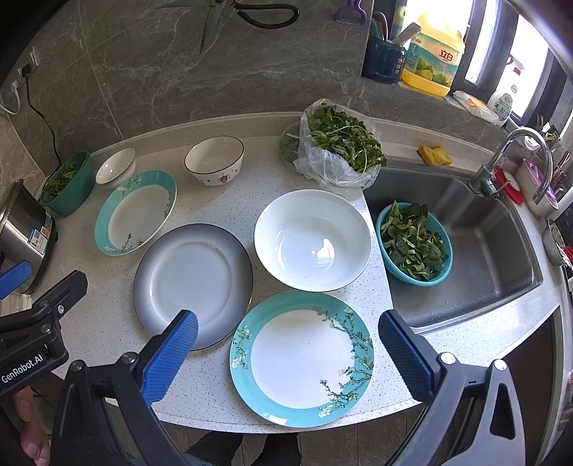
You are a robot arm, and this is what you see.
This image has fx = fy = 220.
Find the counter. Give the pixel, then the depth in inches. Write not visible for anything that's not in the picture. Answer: (222, 394), 10.8 inches
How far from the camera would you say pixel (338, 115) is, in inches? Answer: 18.8
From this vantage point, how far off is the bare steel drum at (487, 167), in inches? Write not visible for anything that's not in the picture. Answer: not visible
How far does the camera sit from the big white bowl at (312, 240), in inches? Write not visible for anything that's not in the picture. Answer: 15.7
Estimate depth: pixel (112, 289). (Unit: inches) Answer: 13.8
